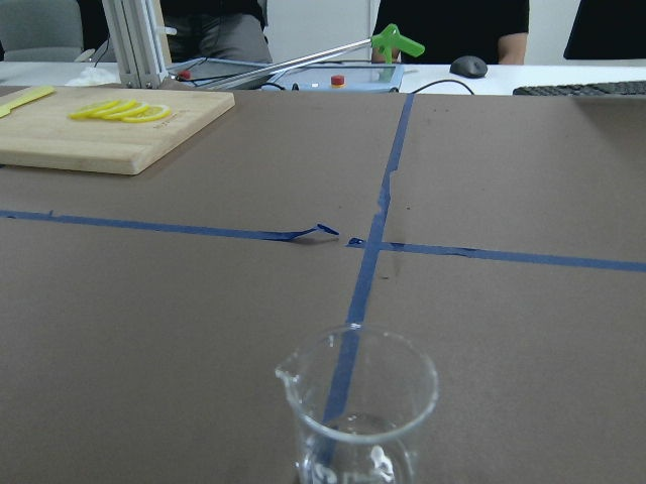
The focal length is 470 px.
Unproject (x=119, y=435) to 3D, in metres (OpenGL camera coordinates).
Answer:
(-0.091, -0.087, -0.208)

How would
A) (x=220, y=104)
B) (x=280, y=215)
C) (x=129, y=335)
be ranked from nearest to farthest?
(x=129, y=335)
(x=280, y=215)
(x=220, y=104)

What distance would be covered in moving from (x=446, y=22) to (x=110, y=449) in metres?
1.59

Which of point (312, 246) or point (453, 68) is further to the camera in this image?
point (453, 68)

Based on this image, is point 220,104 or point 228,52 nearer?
point 220,104

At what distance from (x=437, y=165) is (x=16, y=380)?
36.7 centimetres

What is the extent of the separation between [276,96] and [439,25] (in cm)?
105.8

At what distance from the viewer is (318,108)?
61.5 centimetres

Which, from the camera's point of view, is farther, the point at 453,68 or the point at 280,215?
the point at 453,68

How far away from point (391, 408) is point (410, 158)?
0.30m

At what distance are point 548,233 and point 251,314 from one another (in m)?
0.22

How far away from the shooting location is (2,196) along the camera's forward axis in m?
0.42

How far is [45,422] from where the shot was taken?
0.703 ft

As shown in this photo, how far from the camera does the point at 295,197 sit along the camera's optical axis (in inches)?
15.78

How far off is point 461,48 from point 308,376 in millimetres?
1523

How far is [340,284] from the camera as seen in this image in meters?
0.29

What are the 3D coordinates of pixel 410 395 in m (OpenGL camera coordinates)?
(0.041, -0.074, -0.221)

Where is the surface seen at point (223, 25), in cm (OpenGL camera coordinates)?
(-33.7, 72.1, -156.4)

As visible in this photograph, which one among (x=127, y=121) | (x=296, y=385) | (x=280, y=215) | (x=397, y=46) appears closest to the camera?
(x=296, y=385)

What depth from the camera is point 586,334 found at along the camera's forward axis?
0.25m

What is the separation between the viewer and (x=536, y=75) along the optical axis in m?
1.14

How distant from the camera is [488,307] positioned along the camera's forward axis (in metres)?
0.27

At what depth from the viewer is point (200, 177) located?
1.442ft
